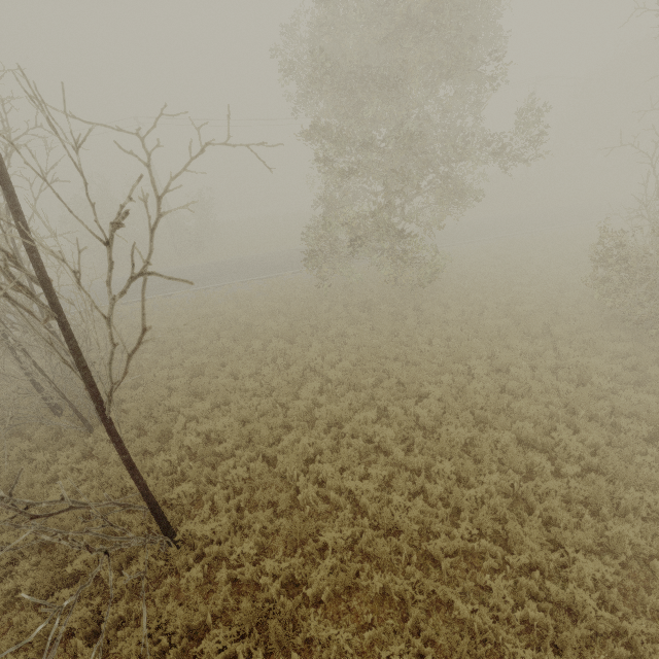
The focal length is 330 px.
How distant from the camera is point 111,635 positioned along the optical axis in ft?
19.0

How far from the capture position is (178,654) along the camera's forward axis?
549 centimetres

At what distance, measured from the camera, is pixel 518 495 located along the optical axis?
24.3 feet

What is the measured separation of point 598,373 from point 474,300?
7.34m

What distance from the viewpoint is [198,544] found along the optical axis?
6.93 meters

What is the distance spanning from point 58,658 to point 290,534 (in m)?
4.32

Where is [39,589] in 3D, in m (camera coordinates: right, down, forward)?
(-5.59, 5.01, 6.36)

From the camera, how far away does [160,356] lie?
14672 millimetres

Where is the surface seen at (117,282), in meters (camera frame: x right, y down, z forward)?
(-16.56, -3.67, 25.78)

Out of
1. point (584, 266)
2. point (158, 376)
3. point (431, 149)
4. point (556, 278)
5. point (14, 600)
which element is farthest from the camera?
point (584, 266)

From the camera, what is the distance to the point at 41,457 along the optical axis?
940cm

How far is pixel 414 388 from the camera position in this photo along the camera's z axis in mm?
10562

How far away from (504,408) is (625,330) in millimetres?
7467

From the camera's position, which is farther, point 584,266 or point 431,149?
point 584,266

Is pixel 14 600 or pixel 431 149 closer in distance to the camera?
pixel 14 600

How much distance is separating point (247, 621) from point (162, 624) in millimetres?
1579

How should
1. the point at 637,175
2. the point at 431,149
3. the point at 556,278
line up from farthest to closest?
the point at 637,175, the point at 556,278, the point at 431,149

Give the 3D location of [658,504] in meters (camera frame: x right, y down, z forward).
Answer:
(6.42, 3.40, 6.43)

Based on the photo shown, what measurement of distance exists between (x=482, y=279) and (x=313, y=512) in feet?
50.2

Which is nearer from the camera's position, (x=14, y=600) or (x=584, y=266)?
(x=14, y=600)

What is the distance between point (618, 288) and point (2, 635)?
18863 mm

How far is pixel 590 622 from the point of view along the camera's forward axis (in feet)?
17.2

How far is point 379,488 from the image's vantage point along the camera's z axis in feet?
26.0
